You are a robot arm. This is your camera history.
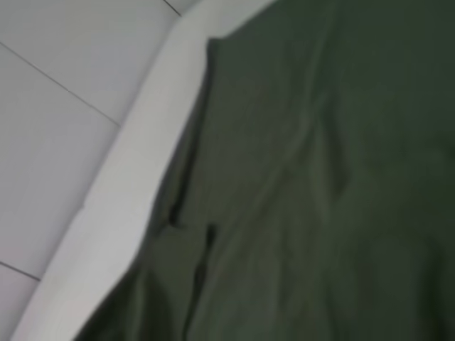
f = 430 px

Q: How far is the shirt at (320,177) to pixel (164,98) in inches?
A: 22.4
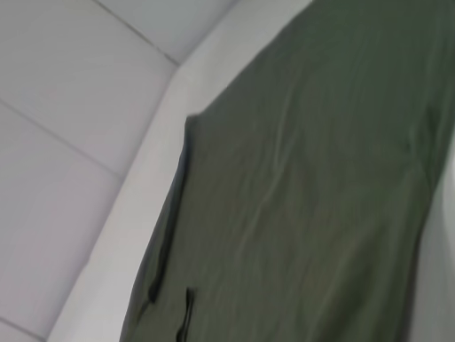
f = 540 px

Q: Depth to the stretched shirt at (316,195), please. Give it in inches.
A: 17.5
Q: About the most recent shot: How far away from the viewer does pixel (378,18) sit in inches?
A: 21.3
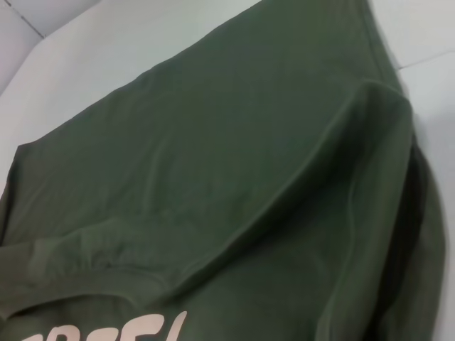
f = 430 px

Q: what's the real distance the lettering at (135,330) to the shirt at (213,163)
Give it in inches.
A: 5.7
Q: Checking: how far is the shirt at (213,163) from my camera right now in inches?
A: 14.6
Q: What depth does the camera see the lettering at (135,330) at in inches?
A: 11.9
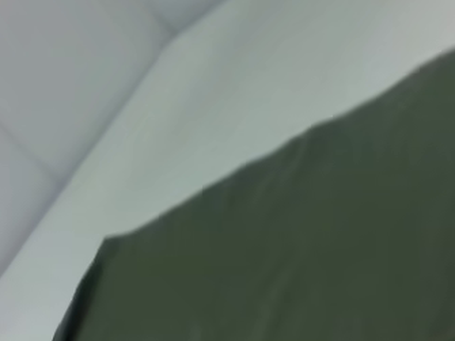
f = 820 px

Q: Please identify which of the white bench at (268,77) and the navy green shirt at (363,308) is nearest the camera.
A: navy green shirt
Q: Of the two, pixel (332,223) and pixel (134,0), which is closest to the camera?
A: pixel (332,223)
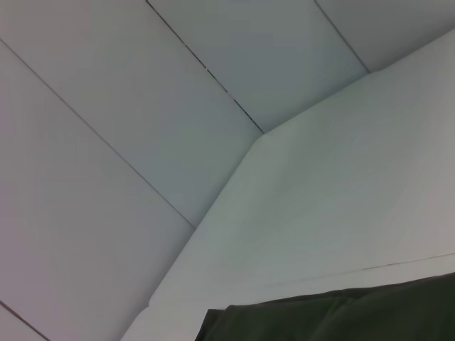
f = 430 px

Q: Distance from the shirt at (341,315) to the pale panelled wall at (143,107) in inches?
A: 30.6
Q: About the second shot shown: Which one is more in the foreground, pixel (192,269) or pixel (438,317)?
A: pixel (438,317)
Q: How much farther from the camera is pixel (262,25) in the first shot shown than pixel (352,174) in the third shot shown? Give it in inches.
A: 16.5
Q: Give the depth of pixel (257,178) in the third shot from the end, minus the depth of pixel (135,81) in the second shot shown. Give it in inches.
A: -41.1
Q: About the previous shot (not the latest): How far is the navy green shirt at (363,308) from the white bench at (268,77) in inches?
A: 18.1
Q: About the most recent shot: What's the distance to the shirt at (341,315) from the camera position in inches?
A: 17.8
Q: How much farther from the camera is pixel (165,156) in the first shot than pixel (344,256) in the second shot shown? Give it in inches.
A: 13.2
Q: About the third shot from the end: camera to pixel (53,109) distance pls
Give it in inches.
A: 28.1
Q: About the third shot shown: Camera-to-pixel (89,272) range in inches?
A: 14.6
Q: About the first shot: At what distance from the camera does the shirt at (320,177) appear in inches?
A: 15.1
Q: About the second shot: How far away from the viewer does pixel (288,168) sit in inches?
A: 20.4
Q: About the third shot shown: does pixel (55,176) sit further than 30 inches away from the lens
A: no
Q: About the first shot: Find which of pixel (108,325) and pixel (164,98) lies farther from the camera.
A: pixel (164,98)
